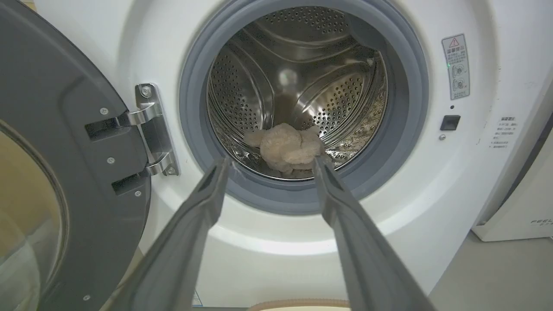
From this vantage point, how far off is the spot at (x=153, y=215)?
35.4 cm
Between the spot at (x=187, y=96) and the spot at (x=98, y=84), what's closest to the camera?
the spot at (x=98, y=84)
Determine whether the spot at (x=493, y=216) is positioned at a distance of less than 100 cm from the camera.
yes
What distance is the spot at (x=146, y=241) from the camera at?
38.3 cm
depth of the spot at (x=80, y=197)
22.9 cm
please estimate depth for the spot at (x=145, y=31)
24.2 cm
